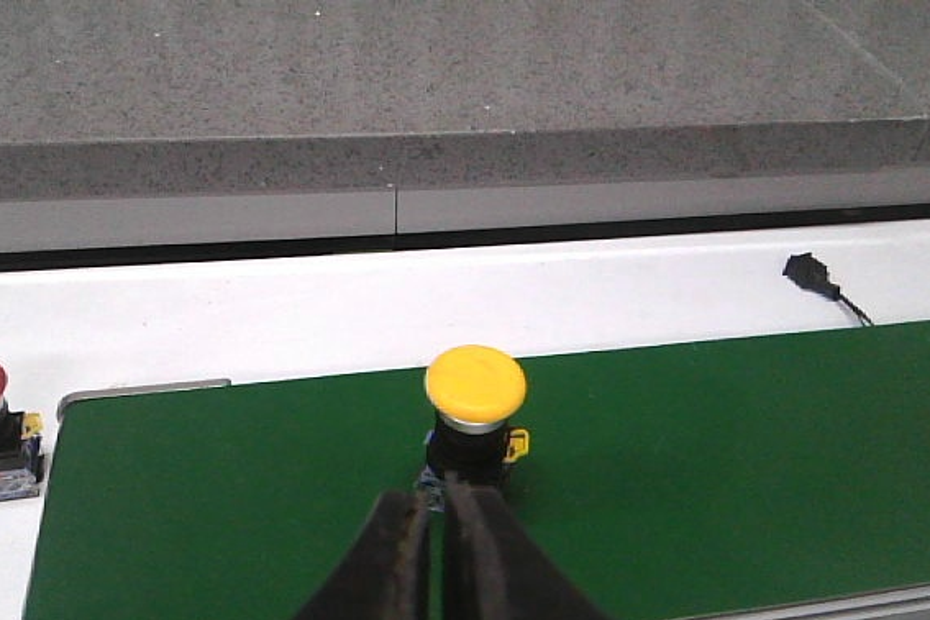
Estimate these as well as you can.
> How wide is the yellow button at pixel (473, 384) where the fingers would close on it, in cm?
Best guess: 3.8 centimeters.
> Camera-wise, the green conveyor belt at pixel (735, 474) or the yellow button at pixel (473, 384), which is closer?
The yellow button is nearer.
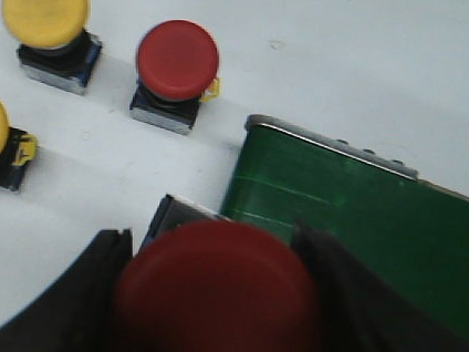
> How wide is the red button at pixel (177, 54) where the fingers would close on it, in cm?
Best guess: 3.7 centimeters.
